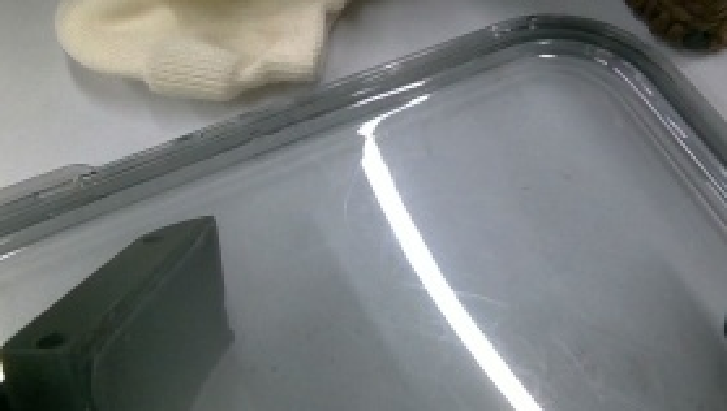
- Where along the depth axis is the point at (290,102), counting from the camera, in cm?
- Around 13.3 cm.
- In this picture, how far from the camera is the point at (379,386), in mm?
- Around 101 mm.
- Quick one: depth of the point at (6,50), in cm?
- Around 15.3 cm.
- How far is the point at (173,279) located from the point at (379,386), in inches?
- Around 1.8 in.
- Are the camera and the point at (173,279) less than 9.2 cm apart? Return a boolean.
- True
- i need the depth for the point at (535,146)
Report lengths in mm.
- Around 121 mm.
